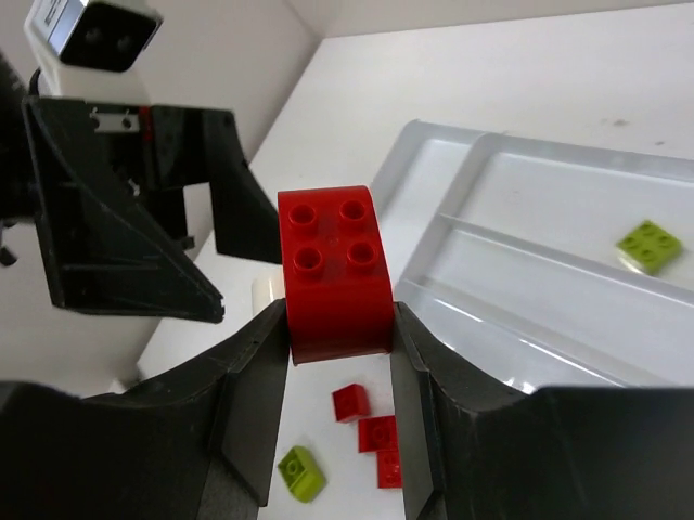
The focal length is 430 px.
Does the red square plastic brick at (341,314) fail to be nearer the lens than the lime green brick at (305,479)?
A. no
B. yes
A.
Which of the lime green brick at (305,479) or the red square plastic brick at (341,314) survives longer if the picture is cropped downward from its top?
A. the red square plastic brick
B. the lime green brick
B.
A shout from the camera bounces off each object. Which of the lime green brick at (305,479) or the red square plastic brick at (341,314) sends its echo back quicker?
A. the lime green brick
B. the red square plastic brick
B.
